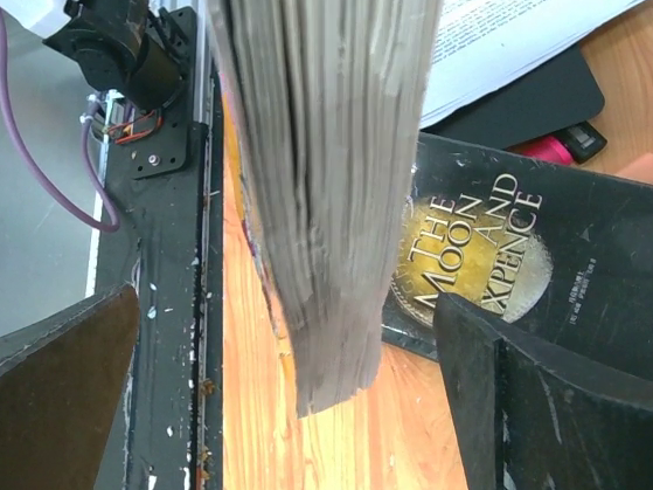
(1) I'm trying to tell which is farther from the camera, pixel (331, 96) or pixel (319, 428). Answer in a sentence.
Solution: From the camera's viewpoint, the farther of pixel (331, 96) and pixel (319, 428) is pixel (319, 428).
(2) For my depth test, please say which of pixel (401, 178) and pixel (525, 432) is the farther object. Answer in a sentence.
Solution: Of pixel (401, 178) and pixel (525, 432), the more remote from the camera is pixel (401, 178).
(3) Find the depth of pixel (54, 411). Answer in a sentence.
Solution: Pixel (54, 411) lies at roughly 10.0 centimetres from the camera.
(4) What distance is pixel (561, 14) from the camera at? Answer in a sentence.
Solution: The camera is separated from pixel (561, 14) by 37.6 centimetres.
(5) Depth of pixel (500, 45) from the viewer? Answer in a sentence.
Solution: In this image, the depth of pixel (500, 45) is roughly 38.7 centimetres.
